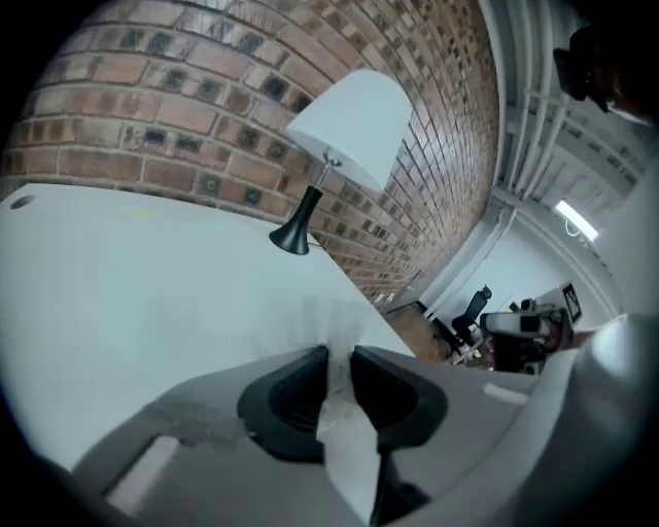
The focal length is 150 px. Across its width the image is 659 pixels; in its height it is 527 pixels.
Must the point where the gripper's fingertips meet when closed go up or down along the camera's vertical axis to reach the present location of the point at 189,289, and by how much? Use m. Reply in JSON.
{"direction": "up", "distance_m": 0.031}

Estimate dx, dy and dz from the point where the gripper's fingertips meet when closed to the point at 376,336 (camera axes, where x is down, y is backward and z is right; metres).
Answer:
(0.059, -0.132, 0.062)

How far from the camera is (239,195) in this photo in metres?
0.311

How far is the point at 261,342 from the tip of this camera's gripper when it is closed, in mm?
87

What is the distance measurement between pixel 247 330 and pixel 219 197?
1.049 feet

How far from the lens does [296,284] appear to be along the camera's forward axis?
0.243 metres

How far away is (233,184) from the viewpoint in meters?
0.289

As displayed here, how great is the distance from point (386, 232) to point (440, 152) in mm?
484

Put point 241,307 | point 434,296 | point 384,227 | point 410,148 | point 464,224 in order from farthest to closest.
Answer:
point 434,296, point 464,224, point 384,227, point 410,148, point 241,307

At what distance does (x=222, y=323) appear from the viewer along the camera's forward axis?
0.128 metres

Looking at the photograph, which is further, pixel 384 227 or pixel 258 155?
pixel 384 227

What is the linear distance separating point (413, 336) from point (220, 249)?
220.7 cm

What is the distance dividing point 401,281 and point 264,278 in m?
1.381

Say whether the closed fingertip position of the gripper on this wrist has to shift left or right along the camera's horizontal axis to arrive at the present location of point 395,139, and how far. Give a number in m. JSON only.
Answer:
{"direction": "right", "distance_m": 0.098}

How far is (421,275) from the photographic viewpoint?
68.15 inches

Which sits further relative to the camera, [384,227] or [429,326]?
[429,326]

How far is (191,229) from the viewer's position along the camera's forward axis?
19.6 cm

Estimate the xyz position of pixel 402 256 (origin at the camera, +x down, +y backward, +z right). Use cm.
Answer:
(-8.2, -103.9, 47.5)

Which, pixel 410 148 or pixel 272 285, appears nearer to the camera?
pixel 272 285

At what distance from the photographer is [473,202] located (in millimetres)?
1283

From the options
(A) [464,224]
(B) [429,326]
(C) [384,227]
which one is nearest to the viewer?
(C) [384,227]

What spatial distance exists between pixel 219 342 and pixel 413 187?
82.6 cm

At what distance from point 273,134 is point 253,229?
21.6cm

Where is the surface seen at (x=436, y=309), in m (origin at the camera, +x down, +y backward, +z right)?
(0.780, -2.612, 1.937)

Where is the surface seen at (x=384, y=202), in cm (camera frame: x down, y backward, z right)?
(-27.3, -59.6, 20.7)

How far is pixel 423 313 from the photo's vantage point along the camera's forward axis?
272.6 cm

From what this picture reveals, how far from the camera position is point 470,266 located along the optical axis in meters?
2.229
